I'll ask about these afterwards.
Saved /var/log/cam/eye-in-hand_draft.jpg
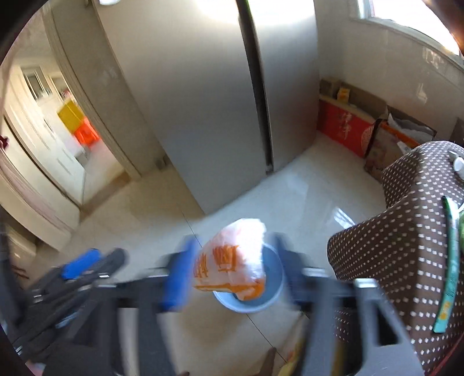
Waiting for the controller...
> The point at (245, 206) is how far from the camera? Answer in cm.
Around 97.6 cm.
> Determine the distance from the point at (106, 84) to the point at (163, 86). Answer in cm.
77.2 cm
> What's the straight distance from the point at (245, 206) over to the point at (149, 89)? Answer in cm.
They're about 74.2 cm apart.
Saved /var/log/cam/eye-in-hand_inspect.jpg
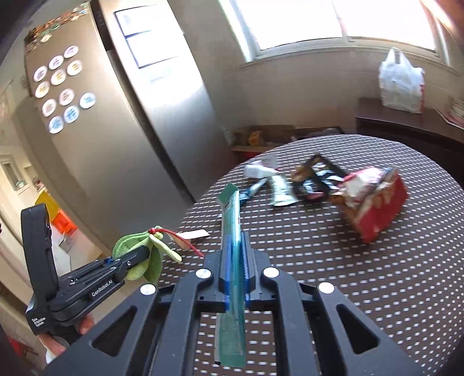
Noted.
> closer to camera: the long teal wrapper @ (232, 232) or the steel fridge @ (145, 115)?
Pretty sure it's the long teal wrapper.
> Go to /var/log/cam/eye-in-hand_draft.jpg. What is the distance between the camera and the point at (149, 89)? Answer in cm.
It's roughly 42.7 cm from the lens.
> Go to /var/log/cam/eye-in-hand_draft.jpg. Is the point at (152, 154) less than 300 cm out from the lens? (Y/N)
Y
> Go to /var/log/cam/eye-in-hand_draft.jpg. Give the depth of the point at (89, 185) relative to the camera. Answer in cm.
Maybe 150.9 cm.
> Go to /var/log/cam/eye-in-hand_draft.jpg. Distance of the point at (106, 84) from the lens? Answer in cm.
That's 75.7 cm.
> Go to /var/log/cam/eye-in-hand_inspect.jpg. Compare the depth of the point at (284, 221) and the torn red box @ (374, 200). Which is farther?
The more distant is the point at (284, 221).
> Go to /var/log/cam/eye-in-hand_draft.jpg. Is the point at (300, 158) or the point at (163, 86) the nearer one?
The point at (163, 86), I think.
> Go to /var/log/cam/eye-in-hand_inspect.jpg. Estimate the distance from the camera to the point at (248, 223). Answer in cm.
25.9 cm from the camera.
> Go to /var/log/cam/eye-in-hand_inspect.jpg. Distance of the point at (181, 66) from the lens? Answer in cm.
Approximately 80.3 cm.
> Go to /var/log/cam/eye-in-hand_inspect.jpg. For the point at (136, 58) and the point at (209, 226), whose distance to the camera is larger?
The point at (136, 58) is the more distant one.
